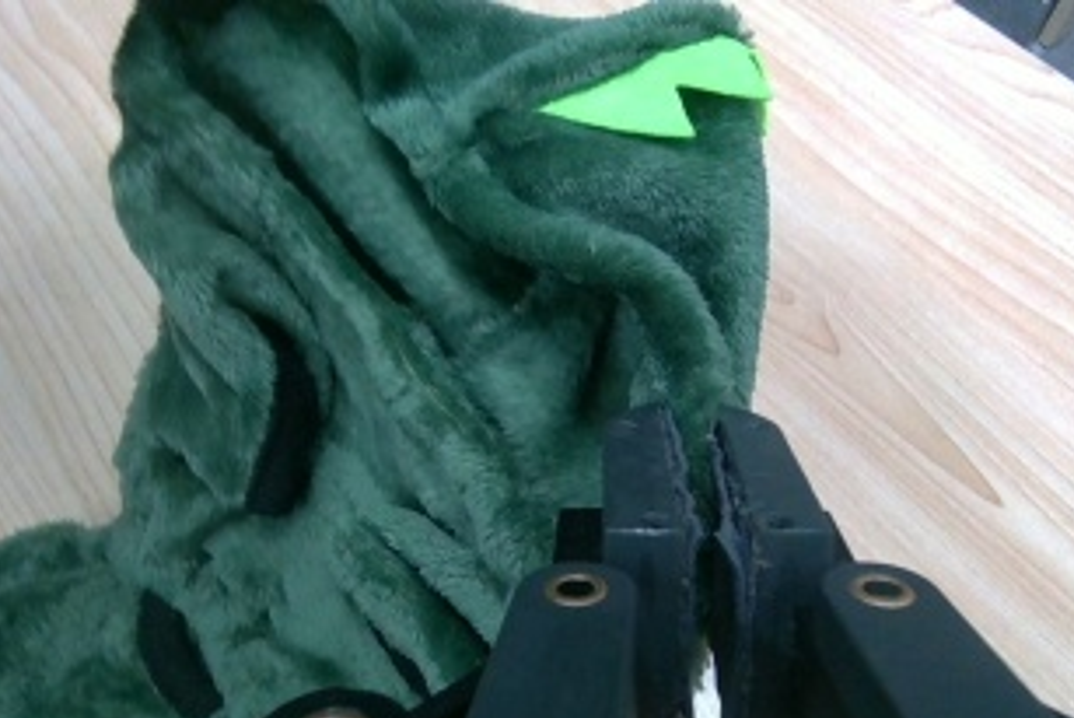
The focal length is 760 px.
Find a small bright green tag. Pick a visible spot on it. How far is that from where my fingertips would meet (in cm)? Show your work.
Where the fingertips would meet: pixel (681, 464), depth: about 11.2 cm
Small bright green tag: pixel (631, 103), depth: about 10.5 cm
Forward = object depth - fingertip depth = 10.5 - 11.2 = -0.7 cm
Right of the fingertips: about -0.7 cm
Down from the fingertips: about -5.0 cm
Distance = sqrt(forward^2 + right^2 + down^2) = sqrt((-0.7)^2 + (-0.7)^2 + (-5.0)^2) = 5.1 cm
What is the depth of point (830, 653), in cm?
6.6
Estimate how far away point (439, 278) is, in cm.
11.9
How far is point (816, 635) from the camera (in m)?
0.069
